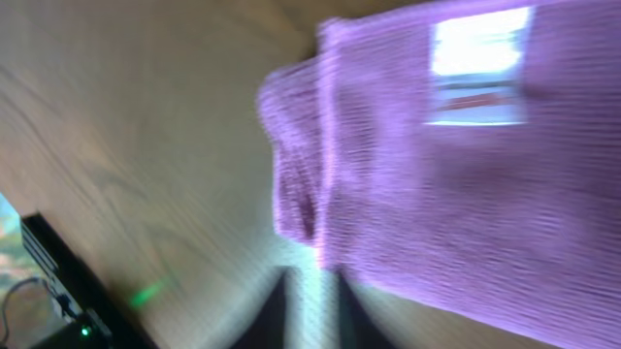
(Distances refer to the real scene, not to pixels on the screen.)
How far are point (250, 236) and point (478, 140) from each other? Roughly is fine. About 0.16 m.
How far are point (39, 152) and point (420, 35) from each other? Roughly is fine. About 0.46 m.
How far are point (180, 88) and point (153, 22) from each other? Roughly is fine. About 0.05 m.
What's the distance from my viewpoint to point (420, 35)? Roughly is fine. About 0.13 m.
Say the depth of point (503, 200). Roughly is fine. About 0.13 m.
How far into the scene is point (180, 88), counting from the camera? Roughly is fine. About 0.22 m.
How much depth separates point (153, 22) from point (39, 152)? Roughly is fine. About 0.17 m.
If I'm looking through this camera, how far away is point (250, 236)? Roughly is fine. About 0.22 m.
